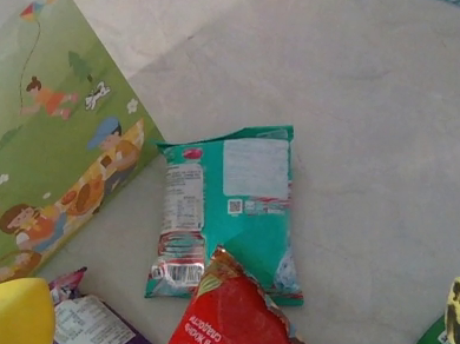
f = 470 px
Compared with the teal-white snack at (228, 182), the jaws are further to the right in the image.
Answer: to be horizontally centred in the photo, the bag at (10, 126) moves right.
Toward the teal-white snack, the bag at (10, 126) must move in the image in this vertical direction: down.
